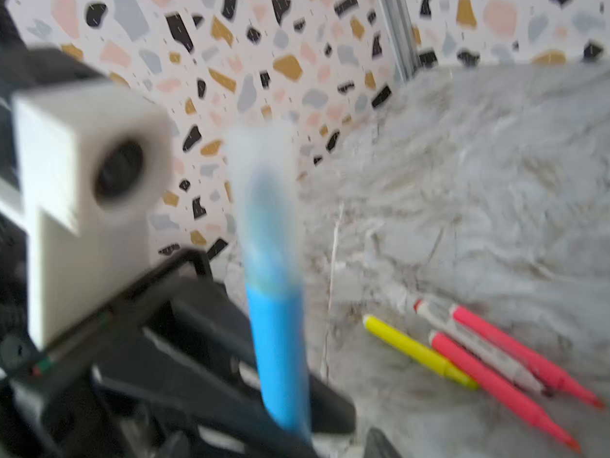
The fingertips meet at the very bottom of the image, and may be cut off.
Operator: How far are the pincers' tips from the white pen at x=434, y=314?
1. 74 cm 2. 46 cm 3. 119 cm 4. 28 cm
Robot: 4
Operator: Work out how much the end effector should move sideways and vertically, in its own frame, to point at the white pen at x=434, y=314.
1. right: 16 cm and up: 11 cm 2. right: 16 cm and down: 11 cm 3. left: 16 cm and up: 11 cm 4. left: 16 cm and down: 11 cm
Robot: 2
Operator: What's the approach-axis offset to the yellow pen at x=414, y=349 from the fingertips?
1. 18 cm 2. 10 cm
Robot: 1
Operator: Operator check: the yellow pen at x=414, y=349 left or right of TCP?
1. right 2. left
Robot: 1
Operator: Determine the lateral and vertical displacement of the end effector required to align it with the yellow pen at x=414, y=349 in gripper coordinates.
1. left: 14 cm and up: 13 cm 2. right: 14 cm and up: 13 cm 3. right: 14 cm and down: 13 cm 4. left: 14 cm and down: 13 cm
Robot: 3
